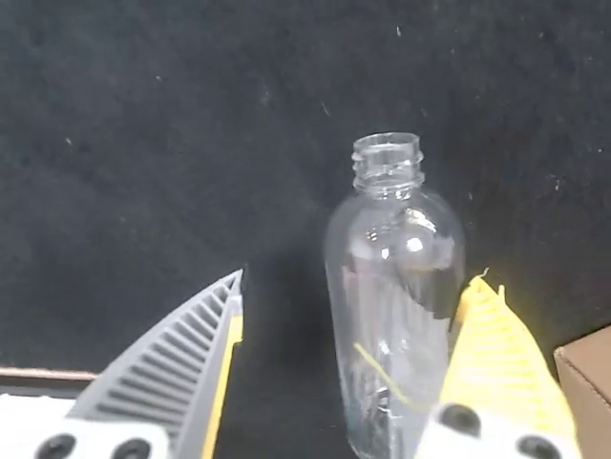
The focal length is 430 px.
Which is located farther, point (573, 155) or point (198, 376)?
point (573, 155)

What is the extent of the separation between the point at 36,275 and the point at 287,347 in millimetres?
94

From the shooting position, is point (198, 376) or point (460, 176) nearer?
point (198, 376)

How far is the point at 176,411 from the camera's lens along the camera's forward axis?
8.3cm

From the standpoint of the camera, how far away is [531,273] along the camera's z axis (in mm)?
163

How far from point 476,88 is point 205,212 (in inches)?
3.80

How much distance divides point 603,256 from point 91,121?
187 millimetres

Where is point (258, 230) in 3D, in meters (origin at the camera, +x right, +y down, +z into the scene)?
(-0.012, 0.002, 0.151)

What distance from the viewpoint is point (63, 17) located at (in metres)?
0.123

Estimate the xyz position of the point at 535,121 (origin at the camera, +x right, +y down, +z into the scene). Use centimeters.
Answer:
(7.9, -3.3, 14.3)

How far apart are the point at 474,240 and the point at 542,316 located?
4.7 centimetres

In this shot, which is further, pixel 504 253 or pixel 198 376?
pixel 504 253

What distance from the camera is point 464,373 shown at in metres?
0.091

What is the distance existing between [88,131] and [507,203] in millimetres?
142

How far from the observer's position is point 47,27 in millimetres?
124

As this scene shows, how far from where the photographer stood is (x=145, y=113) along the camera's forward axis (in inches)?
5.29

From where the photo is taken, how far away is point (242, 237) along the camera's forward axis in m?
0.151

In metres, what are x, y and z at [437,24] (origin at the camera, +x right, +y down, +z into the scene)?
(0.043, -0.059, 0.130)

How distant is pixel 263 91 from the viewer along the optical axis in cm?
13.4

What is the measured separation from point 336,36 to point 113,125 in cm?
7.4

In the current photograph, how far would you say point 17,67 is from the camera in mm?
128
